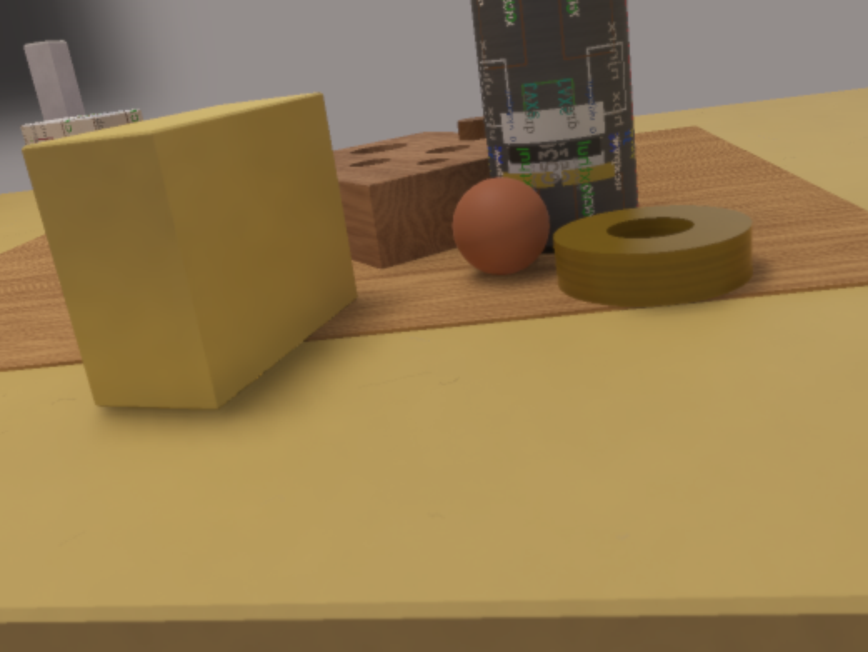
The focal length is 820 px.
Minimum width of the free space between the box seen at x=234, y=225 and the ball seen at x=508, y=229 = 4.3cm
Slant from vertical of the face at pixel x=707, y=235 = 89 degrees
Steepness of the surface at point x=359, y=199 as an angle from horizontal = 90 degrees
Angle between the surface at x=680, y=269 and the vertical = 0 degrees
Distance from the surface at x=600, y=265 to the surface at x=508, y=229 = 4.7cm
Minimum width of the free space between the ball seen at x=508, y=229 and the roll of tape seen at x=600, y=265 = 0.6cm
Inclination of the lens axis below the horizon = 19 degrees
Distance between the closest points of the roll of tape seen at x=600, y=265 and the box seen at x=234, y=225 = 8.2cm
